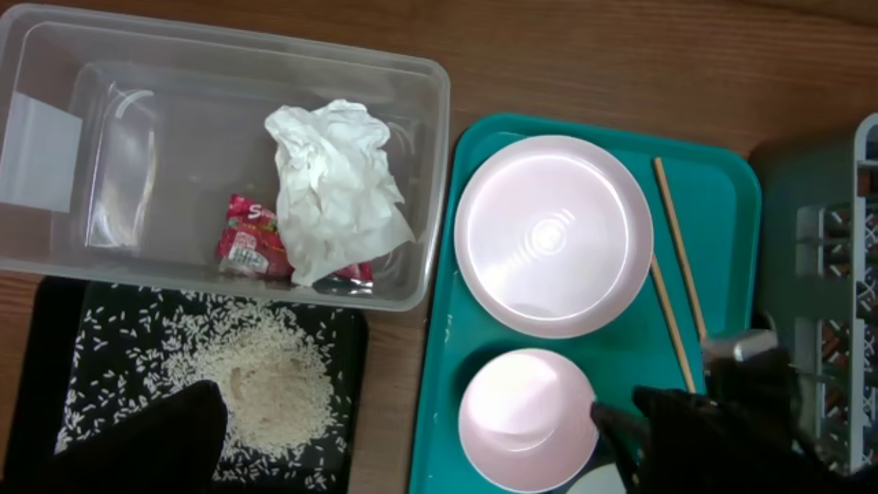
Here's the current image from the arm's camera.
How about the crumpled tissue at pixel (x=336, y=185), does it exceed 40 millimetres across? yep
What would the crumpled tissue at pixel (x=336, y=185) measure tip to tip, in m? 0.140 metres
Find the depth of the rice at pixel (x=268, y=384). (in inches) 15.6 inches
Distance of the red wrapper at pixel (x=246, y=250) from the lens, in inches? 14.8 inches
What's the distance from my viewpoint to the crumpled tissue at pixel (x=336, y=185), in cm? 37.4 centimetres
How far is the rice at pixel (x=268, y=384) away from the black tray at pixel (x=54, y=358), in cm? 18.5 centimetres
